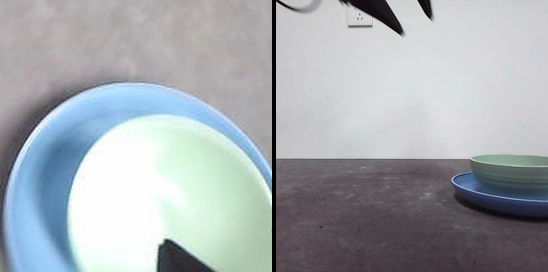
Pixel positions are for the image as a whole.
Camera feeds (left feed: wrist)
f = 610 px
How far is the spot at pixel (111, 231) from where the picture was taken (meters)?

Roughly 0.425 meters.

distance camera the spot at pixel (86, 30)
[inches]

Roughly 18.7 inches.

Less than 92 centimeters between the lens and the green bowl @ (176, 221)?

Yep.

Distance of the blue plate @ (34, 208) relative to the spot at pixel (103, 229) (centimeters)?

Roughly 5.2 centimeters.

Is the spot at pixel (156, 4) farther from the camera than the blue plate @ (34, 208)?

Yep.

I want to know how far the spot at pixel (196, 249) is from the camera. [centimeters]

Roughly 44.1 centimeters.

